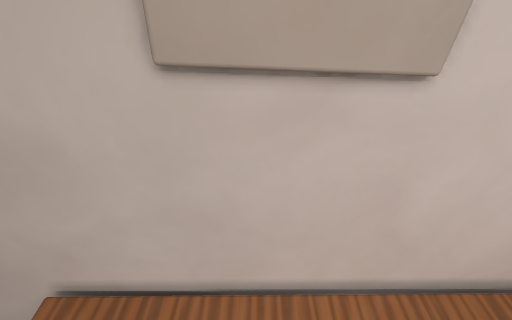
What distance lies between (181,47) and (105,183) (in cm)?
34.9

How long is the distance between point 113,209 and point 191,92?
1.151 ft

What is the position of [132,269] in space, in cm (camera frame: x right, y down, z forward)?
(-35.0, 31.0, 73.0)

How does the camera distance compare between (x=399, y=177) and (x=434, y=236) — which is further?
(x=434, y=236)

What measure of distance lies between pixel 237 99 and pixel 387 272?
0.704m

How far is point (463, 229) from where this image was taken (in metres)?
0.675

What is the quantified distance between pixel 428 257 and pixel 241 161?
2.081 feet

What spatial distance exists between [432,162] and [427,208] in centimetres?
14.5

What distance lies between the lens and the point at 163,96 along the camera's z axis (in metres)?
0.442

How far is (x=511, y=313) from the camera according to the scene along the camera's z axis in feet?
2.491

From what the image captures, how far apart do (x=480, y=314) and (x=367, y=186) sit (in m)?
0.592

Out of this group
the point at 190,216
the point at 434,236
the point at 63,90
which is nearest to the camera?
the point at 63,90

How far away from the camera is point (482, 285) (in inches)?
33.24

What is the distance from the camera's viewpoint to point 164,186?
557 mm

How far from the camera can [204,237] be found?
2.164 ft

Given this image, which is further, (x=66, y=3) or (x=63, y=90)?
(x=63, y=90)

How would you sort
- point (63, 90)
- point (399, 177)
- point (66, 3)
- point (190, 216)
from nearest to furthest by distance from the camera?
point (66, 3), point (63, 90), point (399, 177), point (190, 216)

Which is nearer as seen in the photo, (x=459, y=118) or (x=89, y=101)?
(x=89, y=101)

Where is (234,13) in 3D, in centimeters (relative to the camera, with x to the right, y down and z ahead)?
(-2.9, -19.8, 34.7)

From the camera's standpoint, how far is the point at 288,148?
20.13 inches

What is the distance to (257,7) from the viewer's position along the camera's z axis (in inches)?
13.55

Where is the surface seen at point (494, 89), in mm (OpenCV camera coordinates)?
(420, -124, 454)

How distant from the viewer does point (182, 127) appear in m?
0.477
